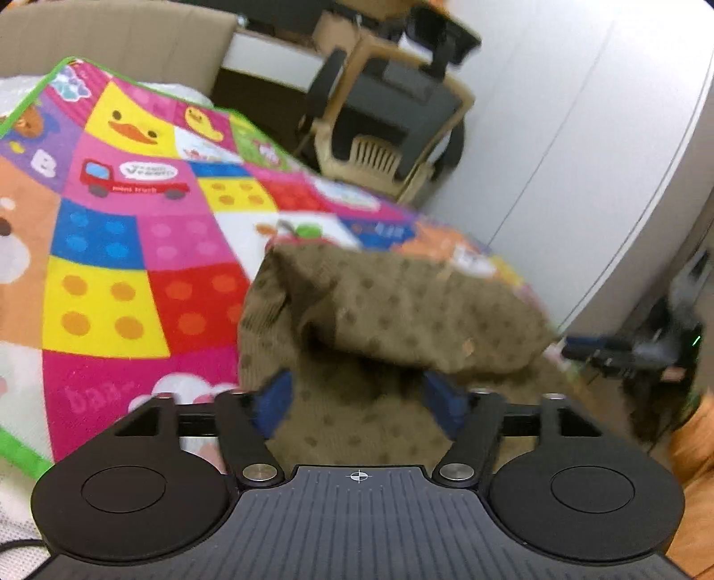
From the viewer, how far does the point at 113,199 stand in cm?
28.3

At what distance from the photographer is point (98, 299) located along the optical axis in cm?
18.7

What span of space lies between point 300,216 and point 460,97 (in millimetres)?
861

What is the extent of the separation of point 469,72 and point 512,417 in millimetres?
1465

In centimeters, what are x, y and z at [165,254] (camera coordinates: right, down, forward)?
(-17.8, -4.0, 27.2)

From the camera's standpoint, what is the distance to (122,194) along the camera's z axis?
0.982 ft

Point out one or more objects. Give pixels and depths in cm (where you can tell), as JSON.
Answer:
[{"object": "olive-brown dotted knit garment", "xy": [393, 321]}, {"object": "white wall", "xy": [580, 134], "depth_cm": 72.7}, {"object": "colourful play mat", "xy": [112, 250], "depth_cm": 22.9}]

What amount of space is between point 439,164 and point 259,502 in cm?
130.3

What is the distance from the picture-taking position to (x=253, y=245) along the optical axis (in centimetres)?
34.2

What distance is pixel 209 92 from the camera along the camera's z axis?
0.982 meters

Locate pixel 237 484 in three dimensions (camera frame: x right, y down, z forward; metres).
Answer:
(-0.025, 0.039, 0.059)

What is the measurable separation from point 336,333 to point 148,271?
17.4cm

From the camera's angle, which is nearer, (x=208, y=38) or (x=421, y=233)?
(x=421, y=233)

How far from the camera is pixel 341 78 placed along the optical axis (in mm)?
887

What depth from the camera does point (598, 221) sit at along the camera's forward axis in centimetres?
69.8

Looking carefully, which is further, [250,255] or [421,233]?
[421,233]

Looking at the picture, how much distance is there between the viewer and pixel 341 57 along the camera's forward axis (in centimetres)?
81.9

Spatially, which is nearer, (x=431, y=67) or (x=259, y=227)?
(x=259, y=227)
